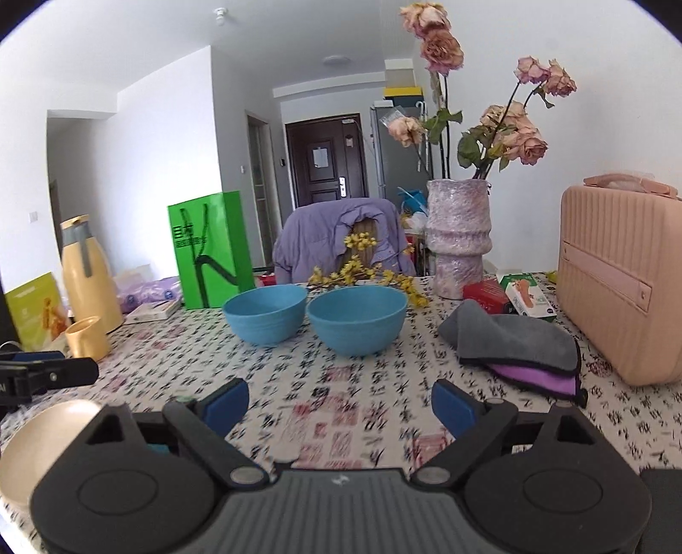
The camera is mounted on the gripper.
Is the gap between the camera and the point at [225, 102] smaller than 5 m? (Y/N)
Y
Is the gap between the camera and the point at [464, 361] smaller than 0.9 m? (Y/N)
Y
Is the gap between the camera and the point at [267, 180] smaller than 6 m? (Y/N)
Y
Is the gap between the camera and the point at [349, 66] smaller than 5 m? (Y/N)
Y
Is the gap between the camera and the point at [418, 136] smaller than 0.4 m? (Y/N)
N
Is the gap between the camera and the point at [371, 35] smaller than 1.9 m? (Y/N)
N
